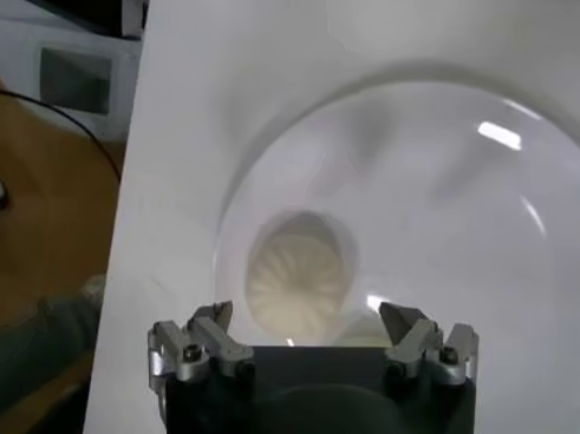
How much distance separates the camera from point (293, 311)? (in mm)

311

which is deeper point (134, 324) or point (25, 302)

point (25, 302)

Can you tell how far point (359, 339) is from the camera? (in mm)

316

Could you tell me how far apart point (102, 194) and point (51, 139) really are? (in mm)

208

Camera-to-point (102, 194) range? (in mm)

1075

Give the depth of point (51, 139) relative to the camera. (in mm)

1072

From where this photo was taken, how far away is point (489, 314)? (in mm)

307

